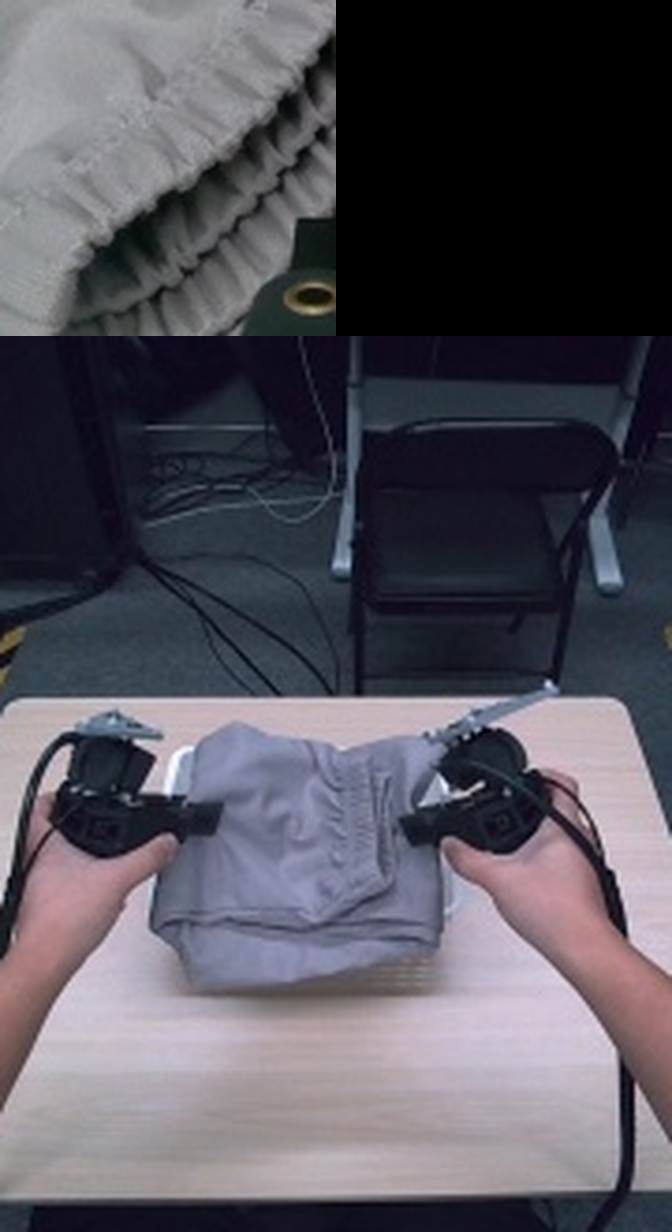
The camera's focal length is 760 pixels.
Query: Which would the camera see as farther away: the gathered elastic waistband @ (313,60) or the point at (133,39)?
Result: point at (133,39)
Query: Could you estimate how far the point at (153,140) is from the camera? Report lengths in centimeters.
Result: 13.7
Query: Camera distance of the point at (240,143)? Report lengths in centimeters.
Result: 13.9
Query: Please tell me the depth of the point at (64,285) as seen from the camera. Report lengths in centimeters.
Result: 13.1
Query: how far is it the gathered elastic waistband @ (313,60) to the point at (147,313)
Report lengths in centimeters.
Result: 5.7
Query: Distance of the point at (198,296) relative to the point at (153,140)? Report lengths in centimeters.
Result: 3.0
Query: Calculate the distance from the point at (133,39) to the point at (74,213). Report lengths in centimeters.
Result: 4.9
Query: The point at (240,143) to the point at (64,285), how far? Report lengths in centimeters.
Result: 3.8
